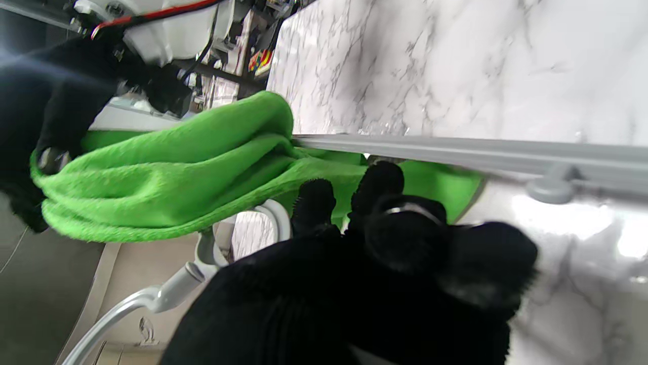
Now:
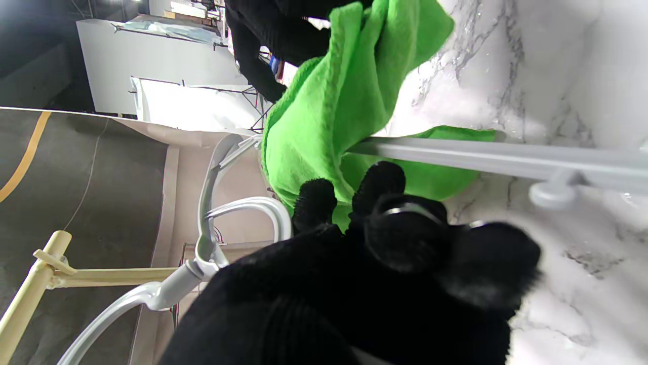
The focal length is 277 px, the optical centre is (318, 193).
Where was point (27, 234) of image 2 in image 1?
out of view
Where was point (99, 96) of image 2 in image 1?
hidden
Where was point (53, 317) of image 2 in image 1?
out of view
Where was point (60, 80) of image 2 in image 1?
hidden
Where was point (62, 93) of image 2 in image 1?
hidden
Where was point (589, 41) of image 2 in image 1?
[494, 181]
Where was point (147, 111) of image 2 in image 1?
hidden
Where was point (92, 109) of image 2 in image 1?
hidden
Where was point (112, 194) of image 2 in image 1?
[31, 277]
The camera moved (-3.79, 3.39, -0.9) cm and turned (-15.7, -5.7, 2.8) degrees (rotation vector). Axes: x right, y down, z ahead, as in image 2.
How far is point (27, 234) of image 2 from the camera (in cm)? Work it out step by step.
Match in image 1: out of view, so can't triangulate
Depth by eye ≈ 52.1 cm
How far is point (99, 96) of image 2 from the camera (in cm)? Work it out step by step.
Match in image 1: hidden, so can't triangulate
Depth by eye ≈ 397.3 cm
